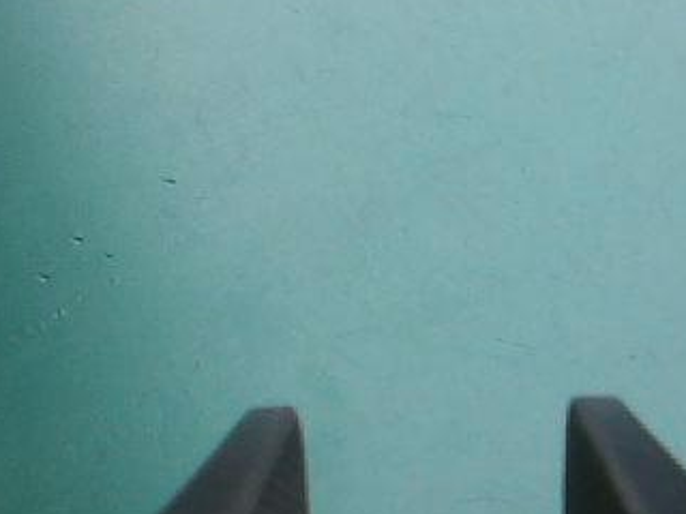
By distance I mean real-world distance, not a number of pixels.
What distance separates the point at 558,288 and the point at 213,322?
94 millimetres

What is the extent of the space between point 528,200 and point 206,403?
0.107 m

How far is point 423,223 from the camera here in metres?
0.302

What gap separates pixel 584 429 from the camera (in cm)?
10.7

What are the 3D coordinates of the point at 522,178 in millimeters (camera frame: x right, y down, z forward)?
(53, -23, 309)

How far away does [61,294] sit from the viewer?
29.3cm

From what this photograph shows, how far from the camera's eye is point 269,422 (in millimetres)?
113

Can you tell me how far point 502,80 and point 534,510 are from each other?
0.448 feet

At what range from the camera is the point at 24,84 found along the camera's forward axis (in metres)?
0.332

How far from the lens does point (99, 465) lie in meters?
0.269

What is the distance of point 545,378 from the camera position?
10.89 inches

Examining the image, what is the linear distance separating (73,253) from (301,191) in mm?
65

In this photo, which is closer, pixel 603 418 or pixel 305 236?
pixel 603 418

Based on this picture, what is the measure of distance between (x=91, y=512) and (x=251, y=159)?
0.108 meters

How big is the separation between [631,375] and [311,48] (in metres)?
0.144

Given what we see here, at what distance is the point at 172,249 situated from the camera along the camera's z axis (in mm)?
299

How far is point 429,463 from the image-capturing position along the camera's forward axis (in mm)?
266

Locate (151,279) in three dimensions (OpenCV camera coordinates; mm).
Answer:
(-52, 6, 295)

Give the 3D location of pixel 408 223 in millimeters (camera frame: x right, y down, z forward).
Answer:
(19, -10, 302)

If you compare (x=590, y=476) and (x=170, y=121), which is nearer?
(x=590, y=476)

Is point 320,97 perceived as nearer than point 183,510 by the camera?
No
